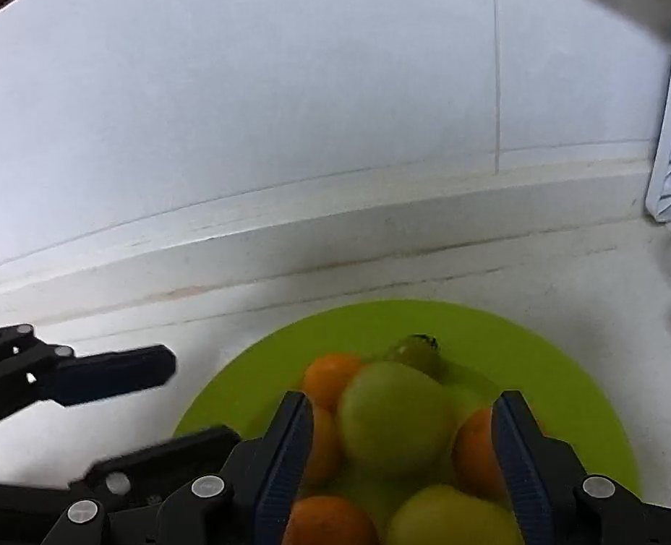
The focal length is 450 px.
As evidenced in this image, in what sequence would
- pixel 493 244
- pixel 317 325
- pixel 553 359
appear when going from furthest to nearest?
pixel 493 244, pixel 317 325, pixel 553 359

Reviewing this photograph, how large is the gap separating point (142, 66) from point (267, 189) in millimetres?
119

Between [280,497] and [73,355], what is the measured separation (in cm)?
11.5

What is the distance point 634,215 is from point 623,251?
46 mm

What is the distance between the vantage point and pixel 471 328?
0.228 meters

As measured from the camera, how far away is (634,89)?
24.1cm

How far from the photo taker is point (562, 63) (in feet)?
0.770

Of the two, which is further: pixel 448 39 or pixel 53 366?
pixel 448 39

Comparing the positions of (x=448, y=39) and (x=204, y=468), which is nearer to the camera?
(x=204, y=468)

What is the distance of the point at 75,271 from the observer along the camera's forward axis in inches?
12.29

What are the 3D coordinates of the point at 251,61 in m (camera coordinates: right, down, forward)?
(-0.053, -0.123, 0.238)

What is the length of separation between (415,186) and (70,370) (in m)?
0.231

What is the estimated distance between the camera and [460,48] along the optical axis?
9.20 inches

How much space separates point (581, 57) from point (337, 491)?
0.956 ft

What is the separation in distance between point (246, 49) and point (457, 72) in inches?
4.98

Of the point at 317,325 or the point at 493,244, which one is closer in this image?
the point at 317,325

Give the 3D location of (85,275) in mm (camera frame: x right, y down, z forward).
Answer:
(-200, 2, 315)

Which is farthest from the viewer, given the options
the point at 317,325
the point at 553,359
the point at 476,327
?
the point at 317,325

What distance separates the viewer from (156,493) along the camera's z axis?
114mm

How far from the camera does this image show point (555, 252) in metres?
0.286

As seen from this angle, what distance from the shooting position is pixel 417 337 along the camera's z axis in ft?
0.728

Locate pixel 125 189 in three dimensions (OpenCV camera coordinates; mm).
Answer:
(-150, -58, 287)

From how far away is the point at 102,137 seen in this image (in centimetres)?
26.1
